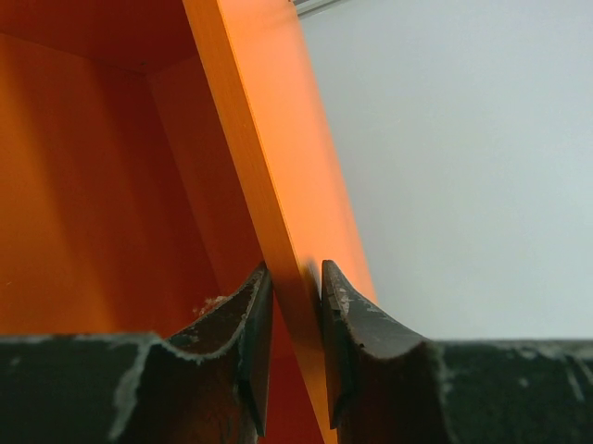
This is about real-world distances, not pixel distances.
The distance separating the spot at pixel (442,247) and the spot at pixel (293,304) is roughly fifty-two centimetres.
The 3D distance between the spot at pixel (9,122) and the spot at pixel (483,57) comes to sixty-two centimetres.
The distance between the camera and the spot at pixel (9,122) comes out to twenty centimetres.
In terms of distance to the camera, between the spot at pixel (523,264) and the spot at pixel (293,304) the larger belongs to the spot at pixel (523,264).
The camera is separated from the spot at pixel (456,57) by fifty-eight centimetres.
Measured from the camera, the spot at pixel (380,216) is sixty-one centimetres away.
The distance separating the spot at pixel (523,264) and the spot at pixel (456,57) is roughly thirty-five centimetres.
